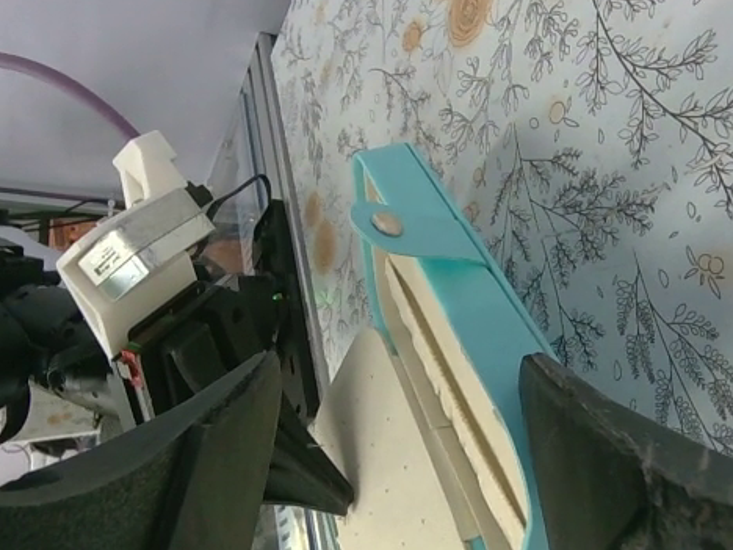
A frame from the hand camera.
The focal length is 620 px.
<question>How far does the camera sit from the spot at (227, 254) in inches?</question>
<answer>26.5</answer>
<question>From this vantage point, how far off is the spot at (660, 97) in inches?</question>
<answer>8.0</answer>
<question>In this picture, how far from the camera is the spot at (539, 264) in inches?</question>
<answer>9.8</answer>
